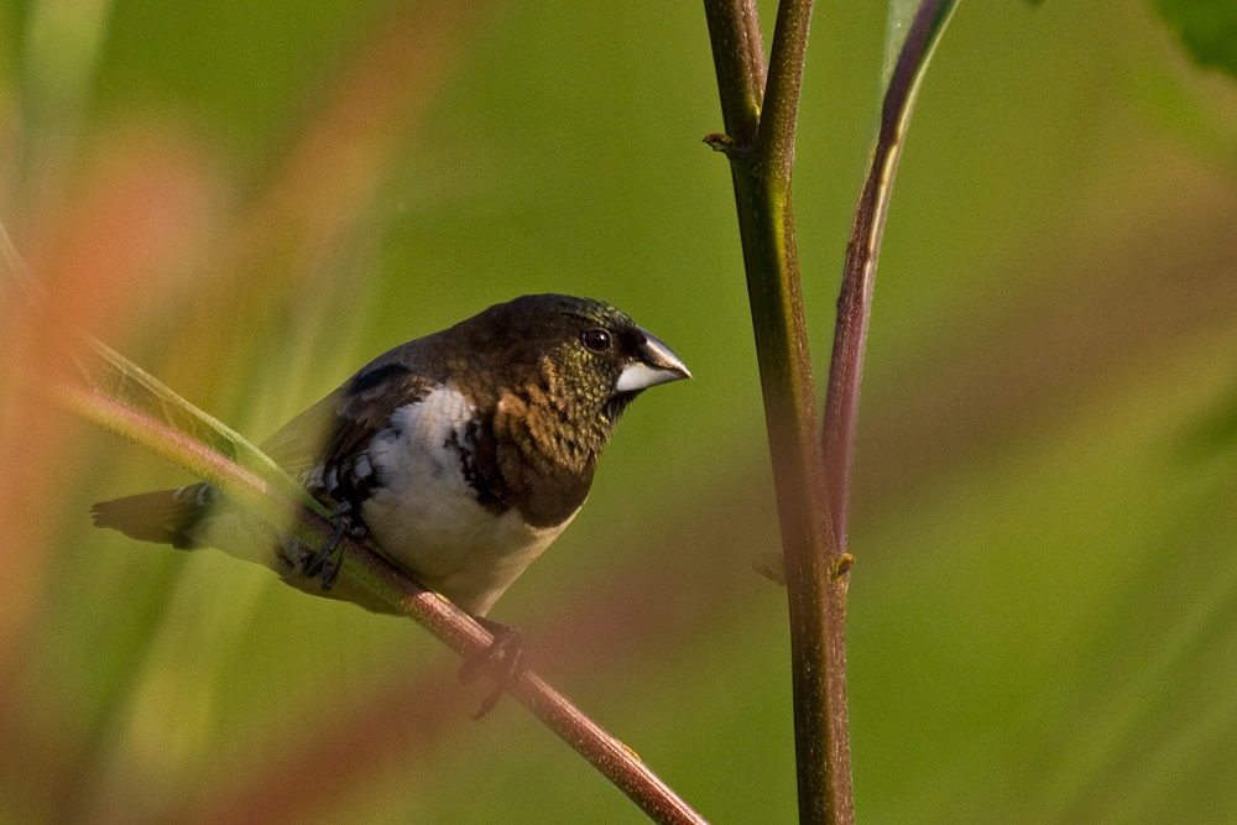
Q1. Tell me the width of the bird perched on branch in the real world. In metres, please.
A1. 0.040 meters

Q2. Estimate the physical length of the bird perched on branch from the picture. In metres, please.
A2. 0.090 meters

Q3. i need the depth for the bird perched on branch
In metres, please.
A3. 0.289 meters

